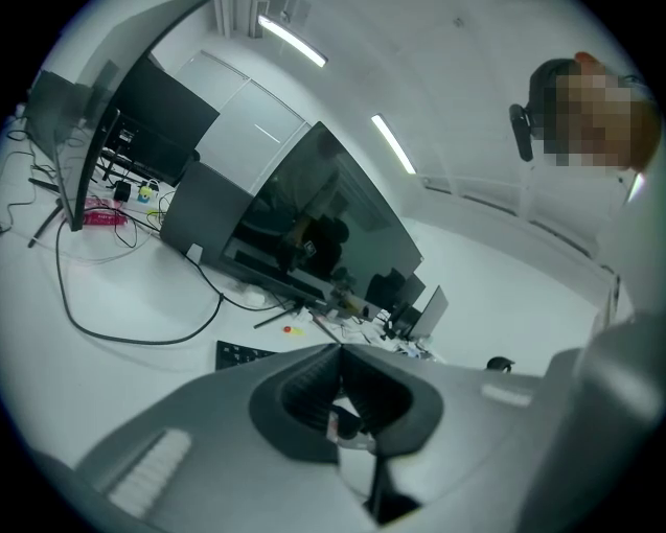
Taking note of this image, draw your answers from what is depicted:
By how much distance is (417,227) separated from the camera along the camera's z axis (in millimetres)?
3279

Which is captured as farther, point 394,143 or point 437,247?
point 437,247

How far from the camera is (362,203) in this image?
38.6 centimetres

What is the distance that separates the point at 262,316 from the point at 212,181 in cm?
38.7

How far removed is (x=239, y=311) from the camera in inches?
14.55

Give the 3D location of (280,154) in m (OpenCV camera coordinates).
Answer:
(-0.876, -1.869, 2.225)

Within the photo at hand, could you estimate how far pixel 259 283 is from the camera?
48.9cm

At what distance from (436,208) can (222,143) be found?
4385 mm

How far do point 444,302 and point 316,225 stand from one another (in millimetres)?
1318

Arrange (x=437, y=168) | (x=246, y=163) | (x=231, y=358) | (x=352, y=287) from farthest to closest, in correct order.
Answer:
(x=437, y=168), (x=246, y=163), (x=352, y=287), (x=231, y=358)

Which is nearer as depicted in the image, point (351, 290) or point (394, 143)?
point (351, 290)

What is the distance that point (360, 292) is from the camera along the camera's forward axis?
1.803 feet

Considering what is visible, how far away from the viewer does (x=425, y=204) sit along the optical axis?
340.6cm

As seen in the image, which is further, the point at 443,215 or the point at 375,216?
the point at 443,215

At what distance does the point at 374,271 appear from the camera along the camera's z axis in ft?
1.735

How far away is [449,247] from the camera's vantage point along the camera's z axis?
8.611 ft

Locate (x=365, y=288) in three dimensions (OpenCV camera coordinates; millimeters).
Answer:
(116, 81, 553)

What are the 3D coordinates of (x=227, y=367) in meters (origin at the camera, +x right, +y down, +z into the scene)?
(-0.175, 0.167, 0.207)

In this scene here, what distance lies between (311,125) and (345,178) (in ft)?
9.632

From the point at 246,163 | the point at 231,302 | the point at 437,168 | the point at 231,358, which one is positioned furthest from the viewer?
the point at 437,168

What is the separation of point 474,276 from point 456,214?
1470 millimetres

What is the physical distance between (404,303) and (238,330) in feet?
3.321

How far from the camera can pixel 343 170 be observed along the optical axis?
32.6 centimetres
